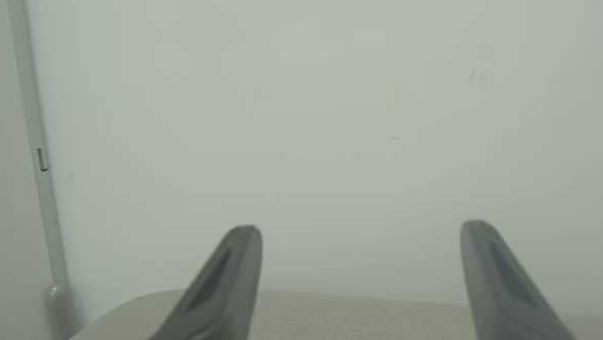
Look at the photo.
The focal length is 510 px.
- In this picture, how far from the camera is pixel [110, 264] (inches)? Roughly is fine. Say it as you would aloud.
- thirty-five inches
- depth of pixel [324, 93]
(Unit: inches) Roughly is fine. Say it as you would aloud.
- twenty-eight inches
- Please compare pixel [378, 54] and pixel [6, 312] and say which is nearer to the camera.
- pixel [378, 54]
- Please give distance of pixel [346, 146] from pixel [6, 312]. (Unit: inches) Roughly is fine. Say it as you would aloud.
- twenty-two inches
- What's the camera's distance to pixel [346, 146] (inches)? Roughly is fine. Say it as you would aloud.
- twenty-nine inches
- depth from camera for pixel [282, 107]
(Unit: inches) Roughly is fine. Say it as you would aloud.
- twenty-nine inches
